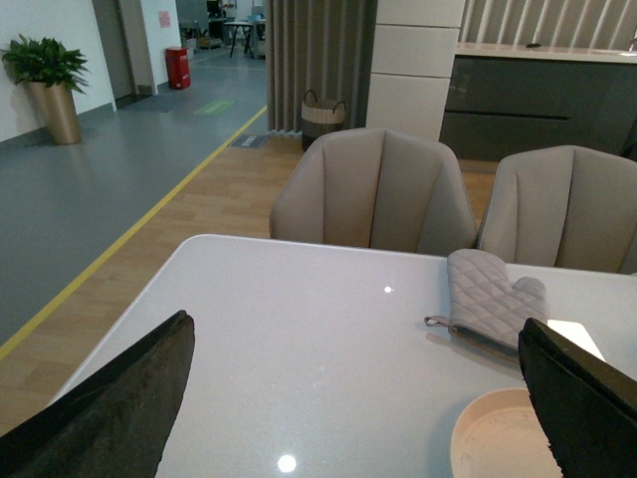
Q: What's the straight-line gap from fingertip to the plate near (x=499, y=438) (centimeters)?
A: 42.4 centimeters
